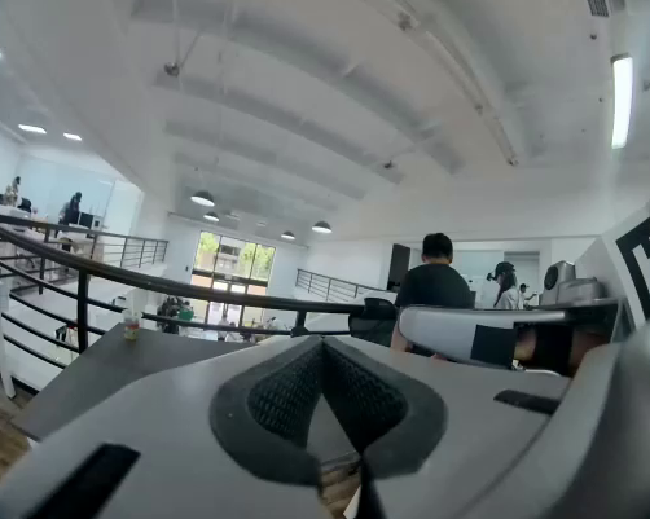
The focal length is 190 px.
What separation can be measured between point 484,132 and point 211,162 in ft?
20.210

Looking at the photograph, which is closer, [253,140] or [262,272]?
[253,140]

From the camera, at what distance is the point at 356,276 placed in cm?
591.5

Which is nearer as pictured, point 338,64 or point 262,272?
point 338,64

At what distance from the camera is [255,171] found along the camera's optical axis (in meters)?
4.977

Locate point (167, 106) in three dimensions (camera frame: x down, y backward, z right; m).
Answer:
(-2.988, -2.573, -3.149)

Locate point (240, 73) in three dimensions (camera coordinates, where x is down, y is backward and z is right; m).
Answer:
(-2.840, -2.101, -1.303)

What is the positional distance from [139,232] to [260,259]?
13.734 feet

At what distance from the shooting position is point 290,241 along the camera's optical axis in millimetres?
7629

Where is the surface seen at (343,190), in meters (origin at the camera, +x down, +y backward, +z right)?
(-1.989, -5.445, 0.552)

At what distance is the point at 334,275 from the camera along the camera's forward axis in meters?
6.569

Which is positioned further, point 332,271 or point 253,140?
point 332,271

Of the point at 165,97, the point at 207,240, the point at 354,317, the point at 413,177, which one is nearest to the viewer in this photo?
the point at 354,317

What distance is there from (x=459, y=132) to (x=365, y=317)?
3366mm

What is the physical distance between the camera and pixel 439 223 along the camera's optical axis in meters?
3.801

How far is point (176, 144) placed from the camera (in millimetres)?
3686

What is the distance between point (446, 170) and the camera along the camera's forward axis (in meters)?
3.393

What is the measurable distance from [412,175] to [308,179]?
264.3cm

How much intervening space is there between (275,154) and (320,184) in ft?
4.756

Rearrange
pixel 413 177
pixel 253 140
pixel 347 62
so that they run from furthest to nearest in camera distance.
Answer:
1. pixel 413 177
2. pixel 253 140
3. pixel 347 62

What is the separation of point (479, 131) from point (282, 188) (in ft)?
17.178

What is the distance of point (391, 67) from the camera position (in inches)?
69.37

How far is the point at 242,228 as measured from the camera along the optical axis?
689.9 cm
